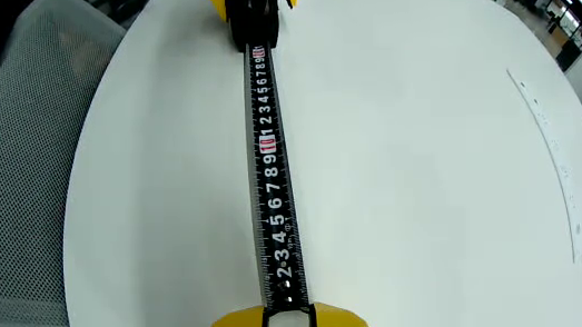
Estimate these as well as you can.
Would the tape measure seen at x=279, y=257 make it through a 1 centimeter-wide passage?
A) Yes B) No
B
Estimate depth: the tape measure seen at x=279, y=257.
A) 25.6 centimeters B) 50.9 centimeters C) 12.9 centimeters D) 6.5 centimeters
C
